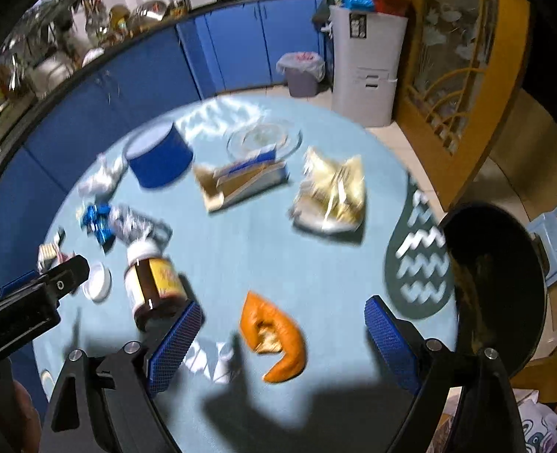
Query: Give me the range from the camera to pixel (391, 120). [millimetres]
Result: About 1164 mm.
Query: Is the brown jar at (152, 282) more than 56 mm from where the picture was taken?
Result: Yes.
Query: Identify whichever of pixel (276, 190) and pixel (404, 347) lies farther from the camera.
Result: Pixel (276, 190).
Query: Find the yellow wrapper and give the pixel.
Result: (333, 193)
